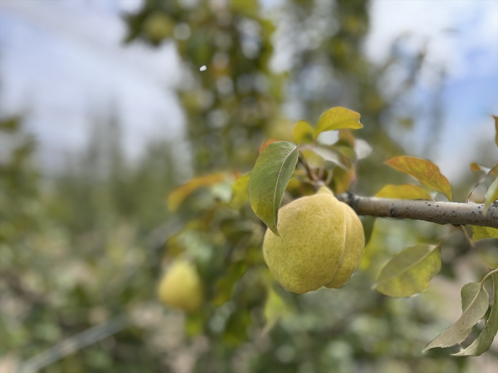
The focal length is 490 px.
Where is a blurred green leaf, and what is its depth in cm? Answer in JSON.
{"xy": [272, 180], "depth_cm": 33.5}
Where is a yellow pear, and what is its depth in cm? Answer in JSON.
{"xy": [314, 243], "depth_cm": 36.9}
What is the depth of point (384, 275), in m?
0.42
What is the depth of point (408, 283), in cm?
41.9
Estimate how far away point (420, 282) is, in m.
0.42
